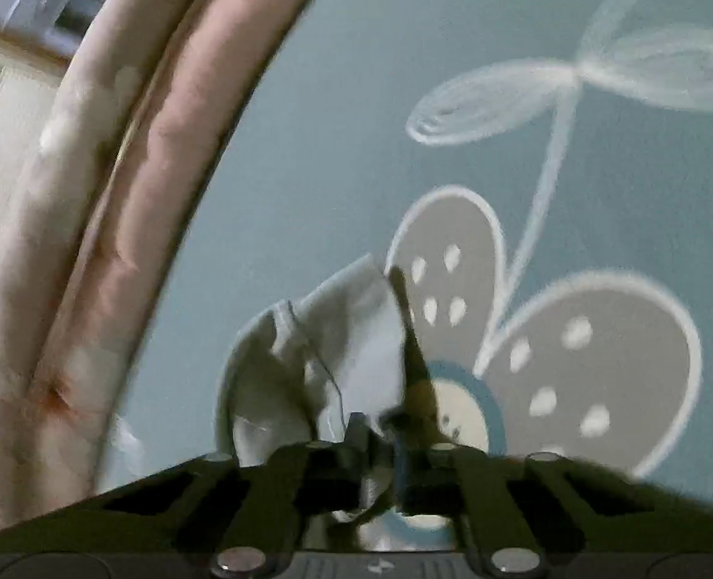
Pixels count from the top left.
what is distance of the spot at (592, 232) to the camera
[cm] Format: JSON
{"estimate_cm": 12.3}

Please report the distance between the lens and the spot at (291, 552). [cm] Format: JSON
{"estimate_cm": 5.8}

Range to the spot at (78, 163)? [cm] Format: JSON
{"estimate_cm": 37.3}

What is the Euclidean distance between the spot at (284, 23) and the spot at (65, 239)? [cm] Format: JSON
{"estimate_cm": 29.2}

